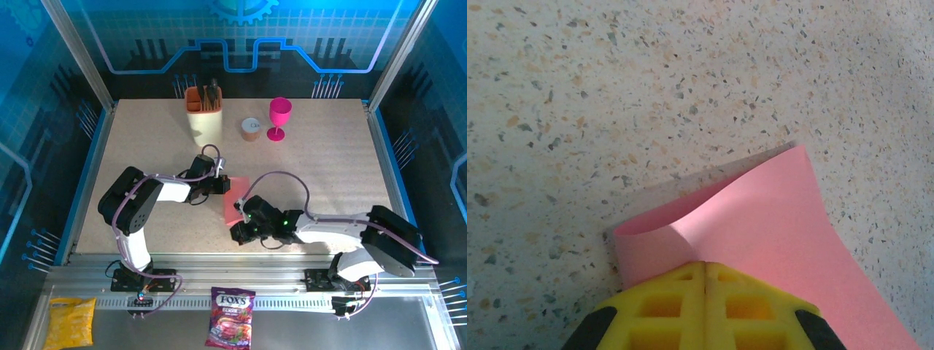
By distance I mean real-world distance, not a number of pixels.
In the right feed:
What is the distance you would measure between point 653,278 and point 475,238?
0.148ft

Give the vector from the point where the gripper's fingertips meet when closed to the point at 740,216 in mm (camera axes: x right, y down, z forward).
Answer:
(14, -18, 15)

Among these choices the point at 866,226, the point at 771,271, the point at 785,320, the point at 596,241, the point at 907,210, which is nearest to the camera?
the point at 785,320

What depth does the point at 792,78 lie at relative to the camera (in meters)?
0.136

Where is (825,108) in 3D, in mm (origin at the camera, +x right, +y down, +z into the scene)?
(64, -34, 146)

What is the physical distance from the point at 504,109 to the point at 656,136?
43mm

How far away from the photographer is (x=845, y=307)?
5.35 inches

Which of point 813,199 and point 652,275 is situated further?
point 813,199

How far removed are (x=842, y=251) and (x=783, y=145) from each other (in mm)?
61

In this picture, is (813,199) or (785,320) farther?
(813,199)

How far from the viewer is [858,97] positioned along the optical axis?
16.3 centimetres

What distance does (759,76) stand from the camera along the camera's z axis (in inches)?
4.90

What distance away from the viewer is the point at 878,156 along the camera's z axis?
165mm

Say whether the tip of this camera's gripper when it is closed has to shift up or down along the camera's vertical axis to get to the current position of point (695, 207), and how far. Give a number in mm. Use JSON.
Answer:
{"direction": "up", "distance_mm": 23}

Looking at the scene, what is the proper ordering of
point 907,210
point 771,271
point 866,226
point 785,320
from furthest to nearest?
point 907,210 > point 866,226 > point 771,271 > point 785,320

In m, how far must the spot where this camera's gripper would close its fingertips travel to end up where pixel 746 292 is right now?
0.024

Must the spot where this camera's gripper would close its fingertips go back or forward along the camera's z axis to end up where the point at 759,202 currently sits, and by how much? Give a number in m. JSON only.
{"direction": "forward", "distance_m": 0.020}

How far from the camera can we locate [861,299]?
0.141m

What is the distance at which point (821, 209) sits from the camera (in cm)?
13.2

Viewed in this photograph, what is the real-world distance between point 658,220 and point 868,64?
167 millimetres

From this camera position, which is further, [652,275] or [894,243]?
[894,243]

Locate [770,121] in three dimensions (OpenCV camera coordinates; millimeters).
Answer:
(31, -23, 124)

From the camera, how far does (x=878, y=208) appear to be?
0.516 feet

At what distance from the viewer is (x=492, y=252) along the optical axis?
0.069 meters

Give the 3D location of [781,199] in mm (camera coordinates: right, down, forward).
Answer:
(34, 11, 120)

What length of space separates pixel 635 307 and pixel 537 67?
71mm

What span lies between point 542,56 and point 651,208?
0.180 feet
